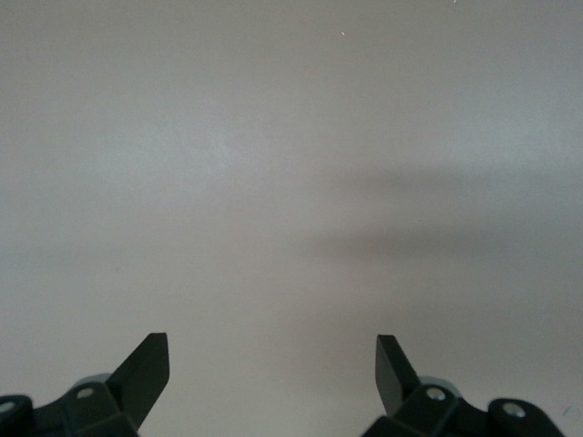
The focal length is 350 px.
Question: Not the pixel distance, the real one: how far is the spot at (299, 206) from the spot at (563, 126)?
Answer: 37.3 cm

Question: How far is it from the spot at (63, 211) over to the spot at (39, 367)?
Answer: 27.2 cm

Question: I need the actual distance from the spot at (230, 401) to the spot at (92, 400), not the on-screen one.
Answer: 54.5 cm

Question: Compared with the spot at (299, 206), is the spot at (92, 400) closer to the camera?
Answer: yes

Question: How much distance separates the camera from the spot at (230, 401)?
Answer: 57.9 cm

